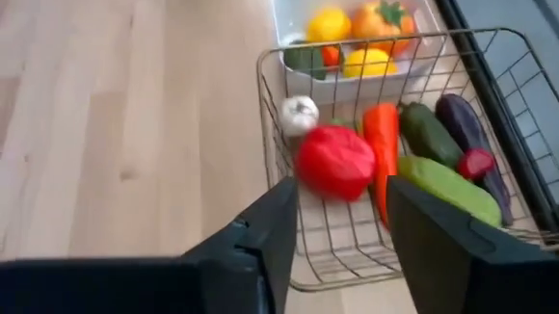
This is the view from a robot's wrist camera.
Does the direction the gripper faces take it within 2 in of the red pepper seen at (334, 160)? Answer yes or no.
no
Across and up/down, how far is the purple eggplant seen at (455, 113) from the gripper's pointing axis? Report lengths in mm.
right by 168 mm and down by 45 mm
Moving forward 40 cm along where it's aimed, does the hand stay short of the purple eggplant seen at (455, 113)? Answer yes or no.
no
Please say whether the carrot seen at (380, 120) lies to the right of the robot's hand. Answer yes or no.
yes
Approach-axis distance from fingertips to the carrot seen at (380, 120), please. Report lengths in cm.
approximately 24.6 cm
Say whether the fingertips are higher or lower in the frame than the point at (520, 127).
lower
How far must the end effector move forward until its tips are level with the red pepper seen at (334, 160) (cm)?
approximately 18.9 cm
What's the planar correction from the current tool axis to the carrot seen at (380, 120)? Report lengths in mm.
right by 72 mm and down by 48 mm
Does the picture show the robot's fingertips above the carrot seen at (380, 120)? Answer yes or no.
no
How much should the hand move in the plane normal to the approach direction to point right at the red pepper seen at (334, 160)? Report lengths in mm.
right by 17 mm and down by 71 mm
